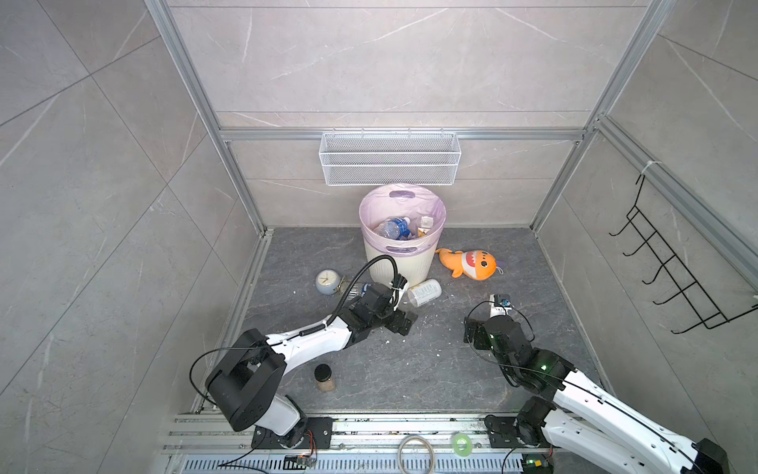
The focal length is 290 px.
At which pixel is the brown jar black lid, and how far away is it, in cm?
(325, 382), 75.1 cm
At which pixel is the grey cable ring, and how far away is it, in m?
(399, 454), 0.711 m
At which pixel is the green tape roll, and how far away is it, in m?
(466, 452), 0.726 m
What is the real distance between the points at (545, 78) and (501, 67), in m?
0.14
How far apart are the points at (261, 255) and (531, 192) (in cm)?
111.0
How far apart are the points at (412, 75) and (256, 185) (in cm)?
68.8
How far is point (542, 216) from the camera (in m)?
1.20
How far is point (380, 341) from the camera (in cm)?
91.7
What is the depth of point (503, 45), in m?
0.76
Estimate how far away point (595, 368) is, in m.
0.91
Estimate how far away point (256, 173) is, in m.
1.07
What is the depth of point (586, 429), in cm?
58.5
